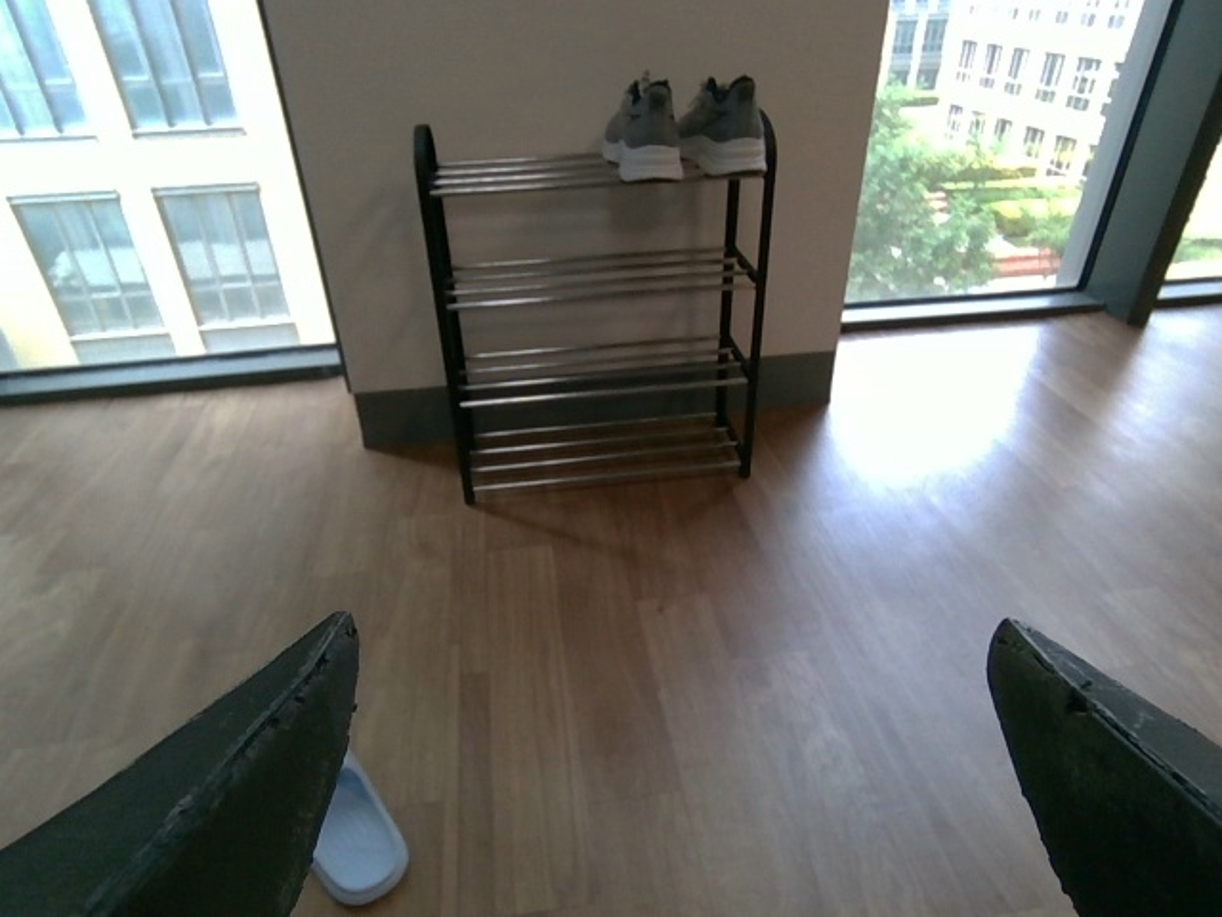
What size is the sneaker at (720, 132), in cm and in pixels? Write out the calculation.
Real size ≈ 10.1 cm
Edges: (716, 84), (725, 173)
Apparent size = √((725 - 716)² + (173 - 84)²) = 89 px
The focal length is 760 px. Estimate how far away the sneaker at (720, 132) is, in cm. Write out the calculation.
Depth = focal length · real size / apparent size = 760 · 10.1 / 89 = 86.2 cm
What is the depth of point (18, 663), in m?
0.819
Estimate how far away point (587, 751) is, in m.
0.713
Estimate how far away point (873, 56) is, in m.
1.039
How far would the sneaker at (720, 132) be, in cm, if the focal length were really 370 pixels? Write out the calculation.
Depth = focal length · real size / apparent size = 370 · 10.1 / 89 = 42.0 cm
